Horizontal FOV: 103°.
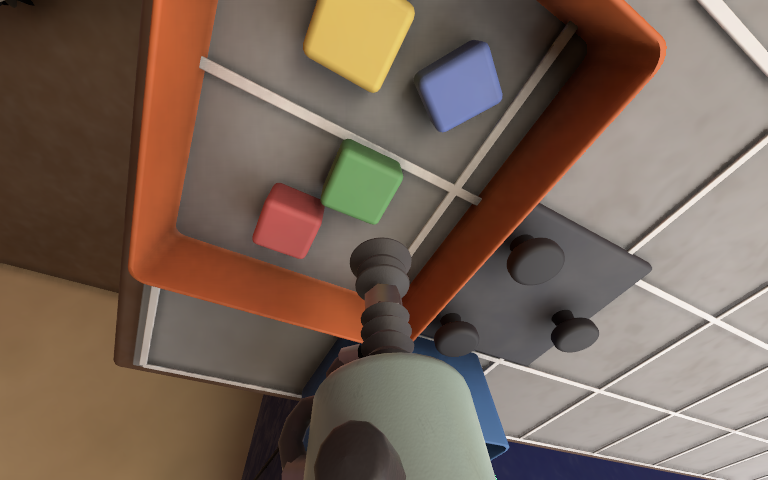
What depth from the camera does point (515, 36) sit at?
0.508 ft

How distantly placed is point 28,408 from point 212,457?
1.649 feet

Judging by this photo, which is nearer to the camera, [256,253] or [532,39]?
[532,39]

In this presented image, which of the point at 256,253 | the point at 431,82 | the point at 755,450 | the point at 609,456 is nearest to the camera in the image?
the point at 431,82

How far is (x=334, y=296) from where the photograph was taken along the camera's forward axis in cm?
23.8

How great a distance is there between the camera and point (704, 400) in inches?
15.67

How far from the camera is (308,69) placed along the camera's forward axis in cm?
15.8

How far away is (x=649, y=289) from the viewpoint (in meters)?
0.27

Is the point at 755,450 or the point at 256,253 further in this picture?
the point at 755,450

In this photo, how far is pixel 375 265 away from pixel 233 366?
0.27m

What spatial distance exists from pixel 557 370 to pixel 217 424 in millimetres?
1112

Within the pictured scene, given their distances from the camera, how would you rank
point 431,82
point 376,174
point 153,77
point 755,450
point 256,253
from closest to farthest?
point 153,77 → point 431,82 → point 376,174 → point 256,253 → point 755,450

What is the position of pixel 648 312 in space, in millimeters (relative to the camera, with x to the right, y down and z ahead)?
(250, 69, 291)

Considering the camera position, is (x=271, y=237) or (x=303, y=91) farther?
(x=271, y=237)

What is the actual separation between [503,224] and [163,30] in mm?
174

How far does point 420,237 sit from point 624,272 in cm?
17.1

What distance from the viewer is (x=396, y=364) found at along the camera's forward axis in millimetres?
66

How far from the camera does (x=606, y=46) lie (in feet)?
0.49

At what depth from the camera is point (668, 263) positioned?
255 mm

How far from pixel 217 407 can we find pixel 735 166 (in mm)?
1329

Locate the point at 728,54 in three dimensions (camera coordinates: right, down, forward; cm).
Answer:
(18.6, -10.0, 16.6)

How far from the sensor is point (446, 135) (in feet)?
0.60

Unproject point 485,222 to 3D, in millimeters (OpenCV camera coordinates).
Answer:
(63, -11, 191)
